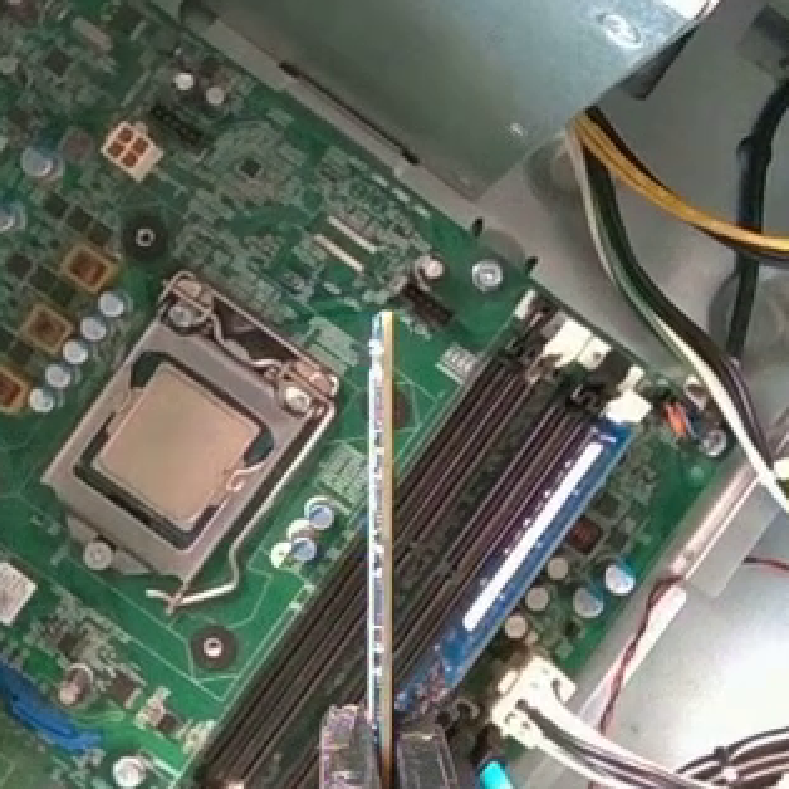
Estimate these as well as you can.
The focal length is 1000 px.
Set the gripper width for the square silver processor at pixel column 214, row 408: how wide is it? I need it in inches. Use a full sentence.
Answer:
Edge to edge, the square silver processor at pixel column 214, row 408 spans 2.0 inches.
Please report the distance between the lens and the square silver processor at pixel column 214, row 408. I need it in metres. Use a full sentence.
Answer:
The range from the camera to the square silver processor at pixel column 214, row 408 is 0.251 metres.
